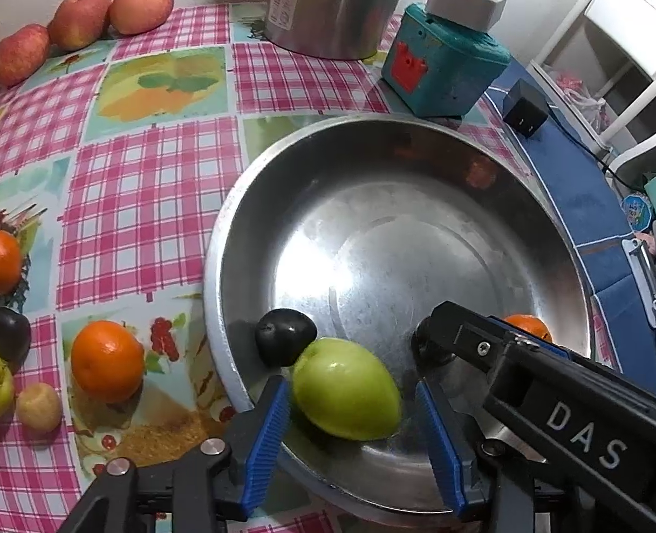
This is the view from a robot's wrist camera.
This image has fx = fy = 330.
(1) How far from the camera would you say pixel (435, 398) is?
Solution: approximately 0.093 meters
(2) Is the green apple near (346, 389) or is the counter near (138, 185) the farther one from the camera?
Solution: the counter
(3) Depth of pixel (332, 470) from the viewer?
Solution: approximately 0.118 meters
(4) Find how much deeper pixel (338, 162) is than pixel (314, 397) in this image.
Solution: approximately 0.076 meters
(5) Measure the counter near (138, 185) to the green apple near (346, 389), straight line.
Solution: approximately 0.170 meters
